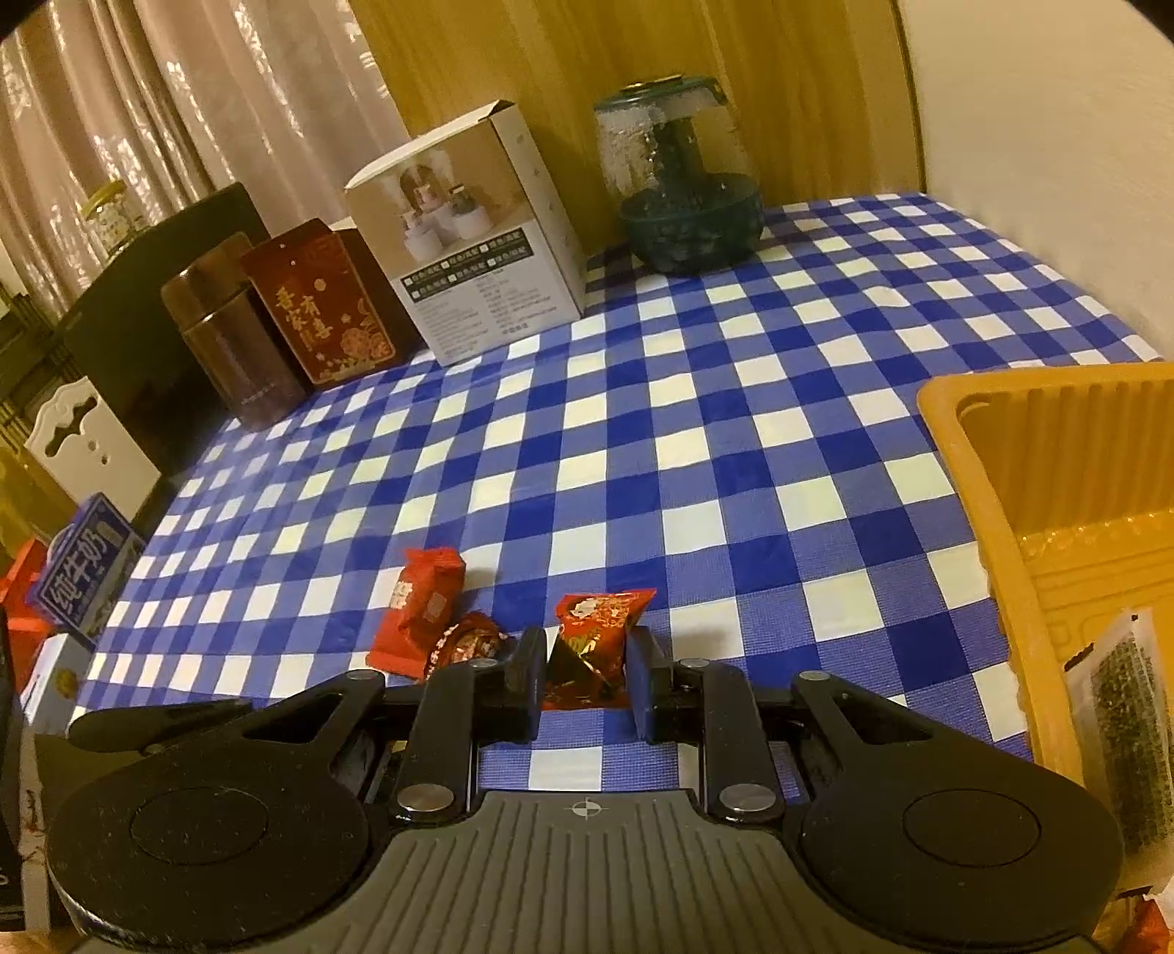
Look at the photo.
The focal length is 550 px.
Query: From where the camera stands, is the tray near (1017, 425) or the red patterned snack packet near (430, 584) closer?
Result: tray
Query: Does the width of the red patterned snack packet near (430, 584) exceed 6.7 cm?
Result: no
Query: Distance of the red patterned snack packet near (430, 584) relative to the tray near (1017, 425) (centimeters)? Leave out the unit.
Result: 25.0
